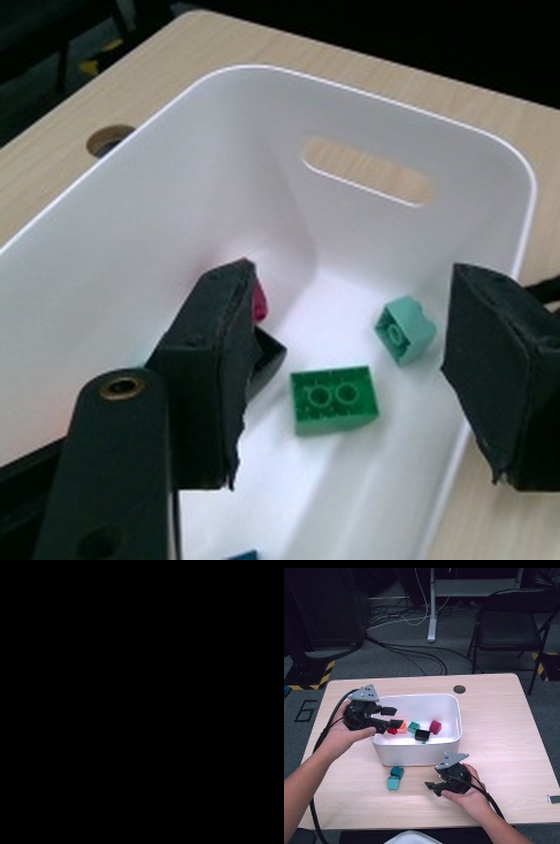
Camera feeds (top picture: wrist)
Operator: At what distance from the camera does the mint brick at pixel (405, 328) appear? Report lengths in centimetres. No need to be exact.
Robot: The distance between the lens and the mint brick at pixel (405, 328) is 31 cm.
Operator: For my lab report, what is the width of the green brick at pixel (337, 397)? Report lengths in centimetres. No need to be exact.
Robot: Width-wise, the green brick at pixel (337, 397) comes in at 5 cm.
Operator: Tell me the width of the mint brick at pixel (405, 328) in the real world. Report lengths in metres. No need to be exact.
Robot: The width of the mint brick at pixel (405, 328) is 0.03 m.
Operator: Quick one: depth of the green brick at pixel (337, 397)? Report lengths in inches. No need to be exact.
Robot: From the lens, the green brick at pixel (337, 397) is about 11 in away.
